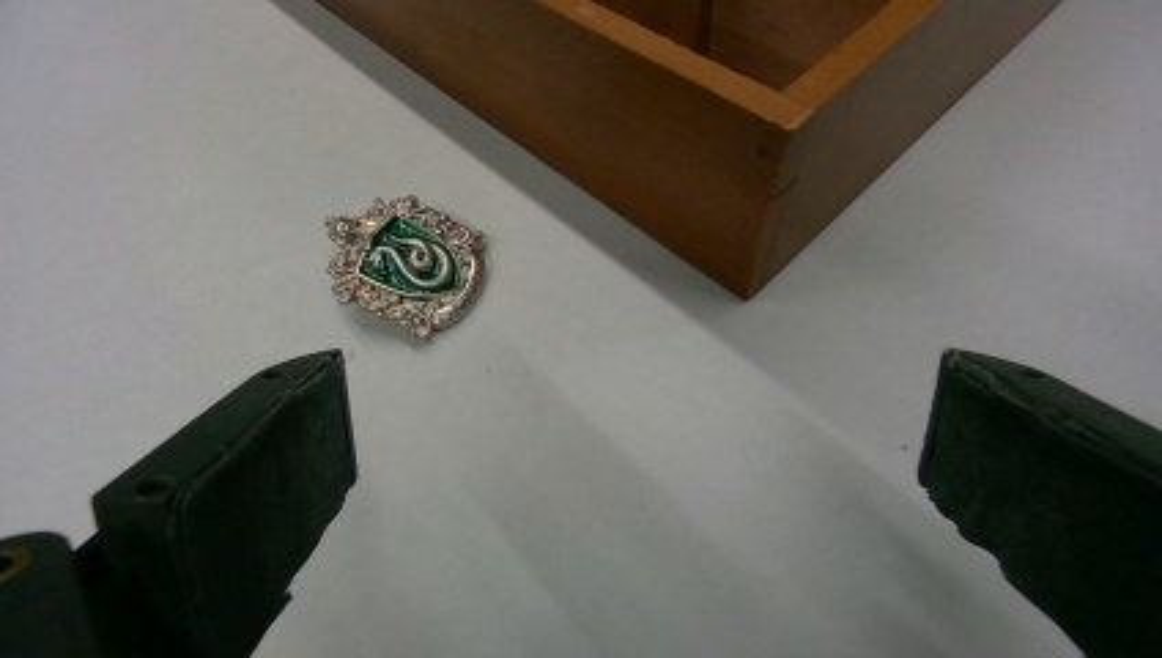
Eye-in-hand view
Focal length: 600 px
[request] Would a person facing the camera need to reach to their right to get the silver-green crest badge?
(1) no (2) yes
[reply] 2
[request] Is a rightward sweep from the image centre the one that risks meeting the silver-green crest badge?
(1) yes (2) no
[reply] 2
